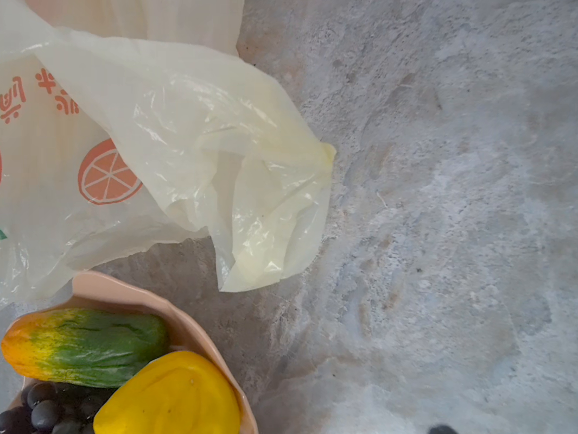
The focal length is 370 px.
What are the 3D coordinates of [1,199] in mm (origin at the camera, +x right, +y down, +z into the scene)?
(-197, -11, 236)

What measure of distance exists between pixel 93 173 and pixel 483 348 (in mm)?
288

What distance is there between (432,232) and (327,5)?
155 millimetres

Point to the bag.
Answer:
(100, 137)

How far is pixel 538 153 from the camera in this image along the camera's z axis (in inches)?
8.26

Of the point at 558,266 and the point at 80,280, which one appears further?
the point at 80,280

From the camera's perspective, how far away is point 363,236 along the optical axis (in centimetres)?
24.0

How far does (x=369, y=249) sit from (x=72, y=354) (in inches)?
8.06

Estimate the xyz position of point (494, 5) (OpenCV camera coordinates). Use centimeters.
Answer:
(11.3, -10.9, 22.0)

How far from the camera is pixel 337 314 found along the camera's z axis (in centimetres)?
24.3

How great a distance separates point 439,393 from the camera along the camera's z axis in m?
0.22

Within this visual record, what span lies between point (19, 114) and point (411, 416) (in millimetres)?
320

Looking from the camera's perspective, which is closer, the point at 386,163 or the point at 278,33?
the point at 386,163

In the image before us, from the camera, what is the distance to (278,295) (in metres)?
0.26

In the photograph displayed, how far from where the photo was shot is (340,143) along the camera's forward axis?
0.816 ft

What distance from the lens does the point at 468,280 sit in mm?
219

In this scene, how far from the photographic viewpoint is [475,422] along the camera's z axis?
8.42 inches
